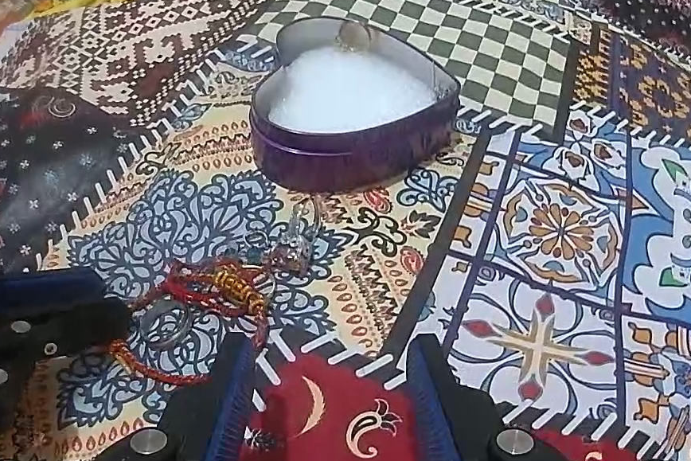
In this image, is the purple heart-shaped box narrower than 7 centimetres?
no
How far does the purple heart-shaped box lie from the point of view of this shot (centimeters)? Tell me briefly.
I'd say 21.2 centimetres.
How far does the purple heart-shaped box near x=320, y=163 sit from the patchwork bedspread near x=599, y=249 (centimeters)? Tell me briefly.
~13.3 centimetres
